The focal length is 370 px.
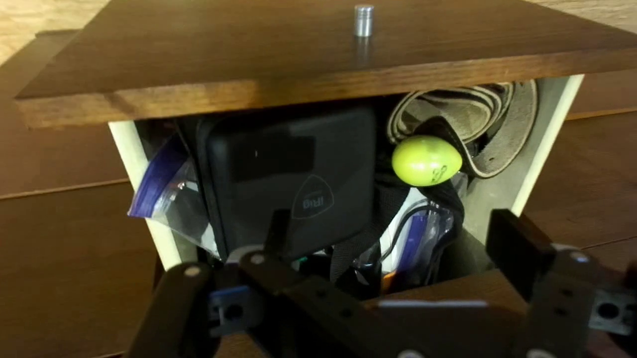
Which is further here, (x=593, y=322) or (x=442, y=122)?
(x=442, y=122)

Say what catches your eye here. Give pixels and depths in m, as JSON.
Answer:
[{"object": "bag", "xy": [293, 184], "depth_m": 0.232}, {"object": "drawer", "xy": [547, 144], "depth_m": 0.281}]

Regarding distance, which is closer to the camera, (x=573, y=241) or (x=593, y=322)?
(x=593, y=322)

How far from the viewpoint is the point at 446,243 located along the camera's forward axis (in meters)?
0.309

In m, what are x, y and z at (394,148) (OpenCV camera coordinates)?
(0.055, -0.025, 0.272)

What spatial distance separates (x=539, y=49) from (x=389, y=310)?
0.597ft

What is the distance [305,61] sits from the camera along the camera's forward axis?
18.8cm

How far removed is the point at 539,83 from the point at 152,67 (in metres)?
0.260

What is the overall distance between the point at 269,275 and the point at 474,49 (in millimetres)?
169

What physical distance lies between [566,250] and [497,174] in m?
0.221

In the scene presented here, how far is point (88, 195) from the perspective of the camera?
0.427 metres

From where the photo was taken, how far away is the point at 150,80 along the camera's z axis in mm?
167

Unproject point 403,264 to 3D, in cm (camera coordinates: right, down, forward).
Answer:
(7.5, 7.5, 33.0)

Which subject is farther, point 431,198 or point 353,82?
point 431,198

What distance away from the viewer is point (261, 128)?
0.205 m

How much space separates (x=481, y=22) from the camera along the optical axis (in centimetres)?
24.9

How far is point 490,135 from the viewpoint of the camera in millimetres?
313

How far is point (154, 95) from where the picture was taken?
0.536 ft
